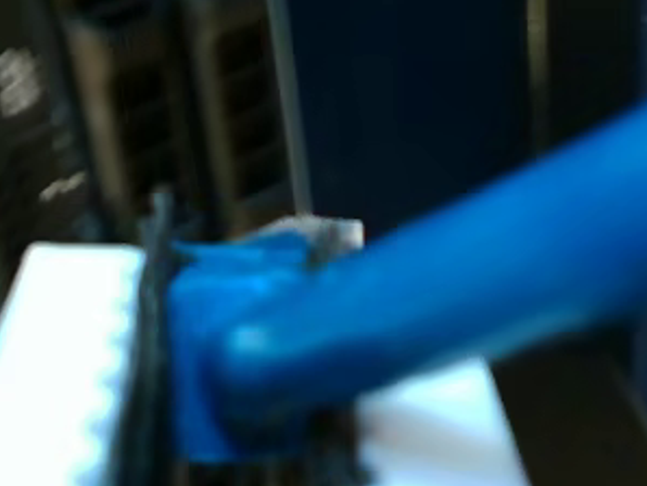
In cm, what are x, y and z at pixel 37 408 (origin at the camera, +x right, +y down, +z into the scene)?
(-1.9, 1.1, 8.5)

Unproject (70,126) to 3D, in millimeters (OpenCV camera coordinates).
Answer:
(-56, -26, 294)

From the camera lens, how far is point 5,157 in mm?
291

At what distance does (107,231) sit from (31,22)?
0.05 m

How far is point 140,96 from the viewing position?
0.30m

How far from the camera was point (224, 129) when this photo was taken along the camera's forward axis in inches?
12.50

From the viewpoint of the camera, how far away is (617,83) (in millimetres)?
430

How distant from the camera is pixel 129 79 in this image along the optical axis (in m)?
0.30

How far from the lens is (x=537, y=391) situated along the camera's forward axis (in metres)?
0.09

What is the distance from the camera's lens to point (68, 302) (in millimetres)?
100

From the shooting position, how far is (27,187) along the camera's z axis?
0.970ft

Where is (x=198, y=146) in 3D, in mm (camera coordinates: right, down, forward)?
(-30, -23, 314)

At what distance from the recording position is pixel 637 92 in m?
0.44
